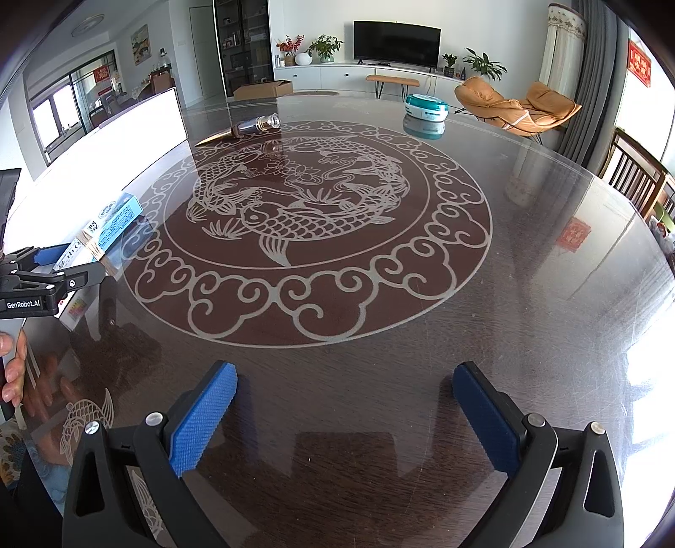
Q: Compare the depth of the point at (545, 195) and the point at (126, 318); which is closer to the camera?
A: the point at (126, 318)
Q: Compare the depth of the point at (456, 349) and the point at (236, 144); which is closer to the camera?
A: the point at (456, 349)
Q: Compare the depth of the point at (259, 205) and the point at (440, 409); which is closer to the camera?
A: the point at (440, 409)
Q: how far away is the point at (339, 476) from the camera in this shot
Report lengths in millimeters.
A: around 87 mm
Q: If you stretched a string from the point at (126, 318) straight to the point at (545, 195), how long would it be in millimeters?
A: around 416 mm
